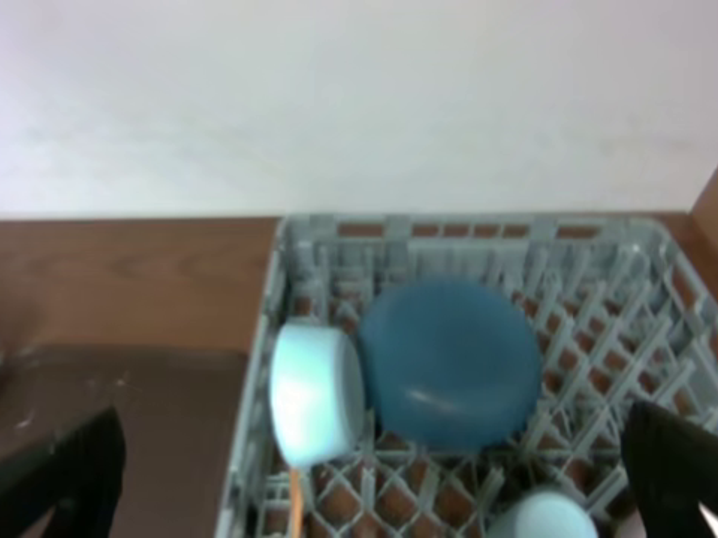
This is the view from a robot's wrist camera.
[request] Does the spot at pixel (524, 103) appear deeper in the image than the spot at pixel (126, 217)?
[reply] no
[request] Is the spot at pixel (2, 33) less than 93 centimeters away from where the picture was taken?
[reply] yes
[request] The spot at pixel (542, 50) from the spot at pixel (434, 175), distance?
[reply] 21.7 centimeters
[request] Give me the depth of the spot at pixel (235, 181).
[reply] 72.3 centimeters
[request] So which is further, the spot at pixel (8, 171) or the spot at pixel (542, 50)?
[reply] the spot at pixel (8, 171)
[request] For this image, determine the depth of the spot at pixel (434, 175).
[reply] 71.8 centimeters
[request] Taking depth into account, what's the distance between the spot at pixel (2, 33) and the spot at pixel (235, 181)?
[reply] 31.3 centimeters
